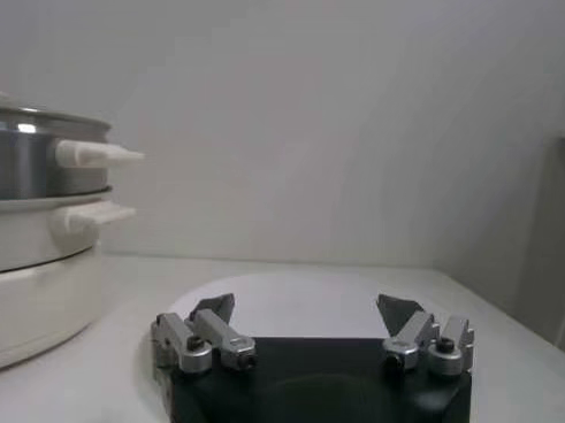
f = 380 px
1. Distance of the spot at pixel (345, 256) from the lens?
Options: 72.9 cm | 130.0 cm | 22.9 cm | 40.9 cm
72.9 cm
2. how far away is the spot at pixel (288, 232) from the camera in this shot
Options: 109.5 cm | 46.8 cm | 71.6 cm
71.6 cm
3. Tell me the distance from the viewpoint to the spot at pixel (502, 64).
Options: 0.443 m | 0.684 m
0.684 m
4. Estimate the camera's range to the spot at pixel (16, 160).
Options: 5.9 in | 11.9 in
11.9 in
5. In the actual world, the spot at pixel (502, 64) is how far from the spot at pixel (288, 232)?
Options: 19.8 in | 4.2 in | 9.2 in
19.8 in
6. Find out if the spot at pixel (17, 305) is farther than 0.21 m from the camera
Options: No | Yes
Yes
